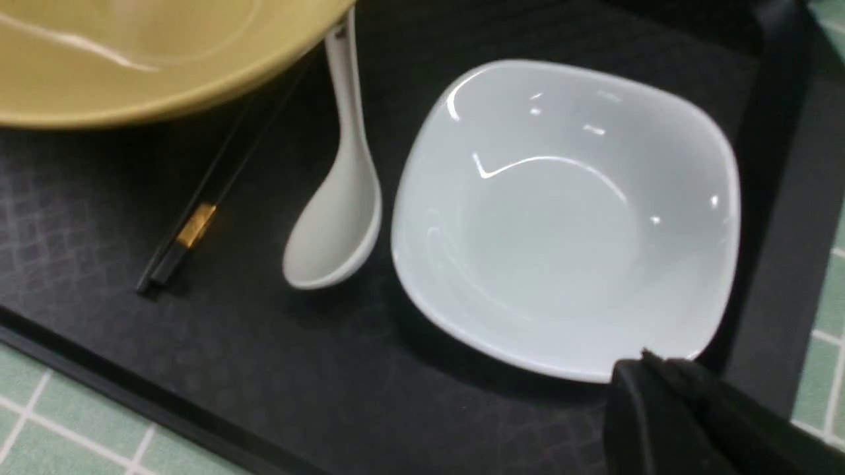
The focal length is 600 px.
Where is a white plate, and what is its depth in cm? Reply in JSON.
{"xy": [561, 218], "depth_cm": 26.2}
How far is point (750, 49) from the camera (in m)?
0.302
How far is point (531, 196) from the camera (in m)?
0.265
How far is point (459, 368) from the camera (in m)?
0.241
